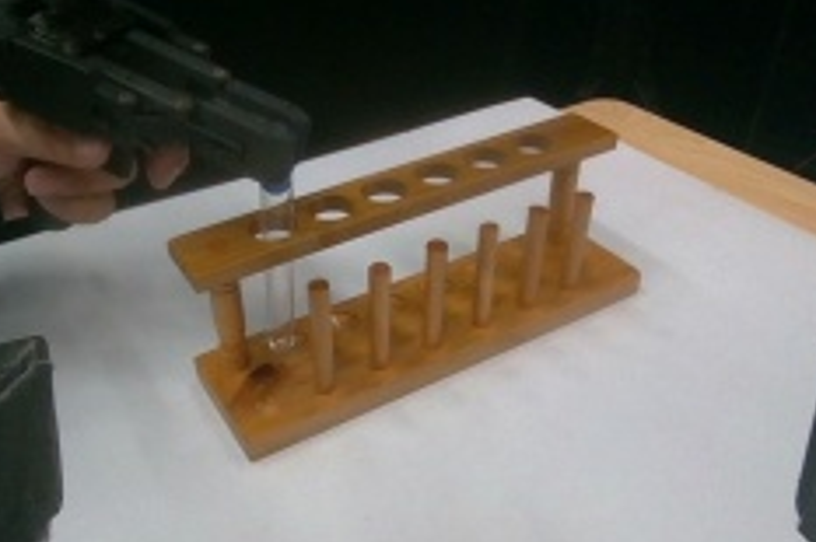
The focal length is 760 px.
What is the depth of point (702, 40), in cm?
143.3
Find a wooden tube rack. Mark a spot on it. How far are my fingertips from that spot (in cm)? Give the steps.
Where the fingertips would meet: at (409, 368), depth ≈ 11.2 cm
Wooden tube rack: at (390, 337), depth ≈ 38.6 cm
Forward = object depth − fingertip depth = 38.6 − 11.2 = 27.4 cm
Right of the fingertips ≈ 1.2 cm
Down from the fingertips ≈ 0.0 cm
Distance = √(forward² + right² + down²) = √(27.4² + 1.2² + 0.0²) = 27.4 cm
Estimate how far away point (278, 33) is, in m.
1.248
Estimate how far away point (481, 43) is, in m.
1.482
